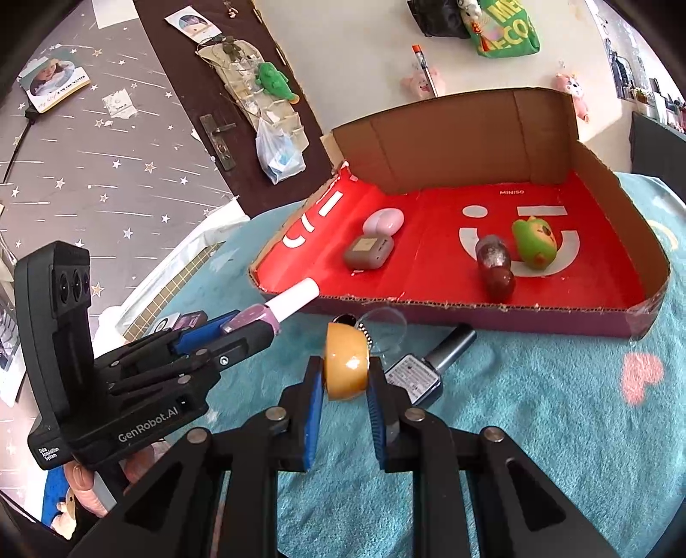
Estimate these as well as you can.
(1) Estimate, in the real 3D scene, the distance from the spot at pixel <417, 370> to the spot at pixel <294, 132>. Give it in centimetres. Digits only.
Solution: 132.7
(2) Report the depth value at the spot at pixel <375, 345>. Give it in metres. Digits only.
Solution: 0.208
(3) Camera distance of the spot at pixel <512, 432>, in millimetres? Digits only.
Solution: 118
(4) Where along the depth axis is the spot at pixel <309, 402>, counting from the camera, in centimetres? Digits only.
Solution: 8.3
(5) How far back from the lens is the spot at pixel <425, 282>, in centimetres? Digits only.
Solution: 23.1
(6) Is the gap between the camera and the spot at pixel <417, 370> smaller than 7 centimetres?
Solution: no
